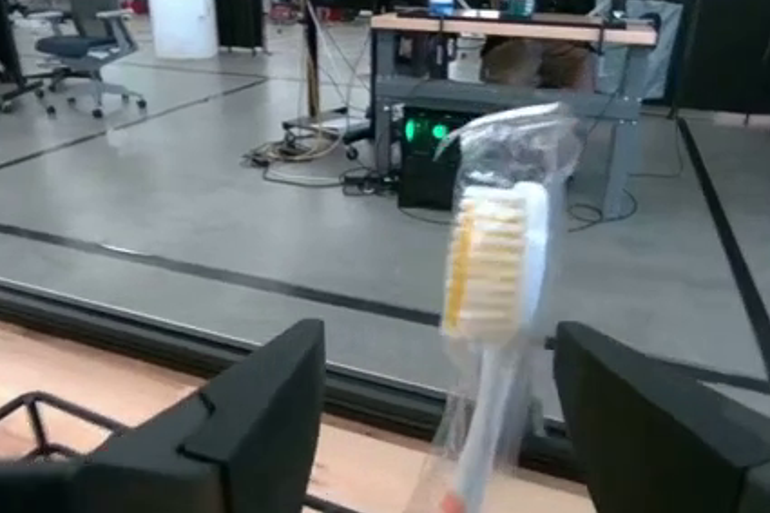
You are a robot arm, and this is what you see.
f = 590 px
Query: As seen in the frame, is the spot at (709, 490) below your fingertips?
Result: Yes
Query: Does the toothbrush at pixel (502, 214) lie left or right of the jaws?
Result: Right
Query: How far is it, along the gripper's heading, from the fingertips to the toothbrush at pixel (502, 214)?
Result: Roughly 0.9 centimetres
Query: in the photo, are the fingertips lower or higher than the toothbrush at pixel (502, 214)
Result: Lower
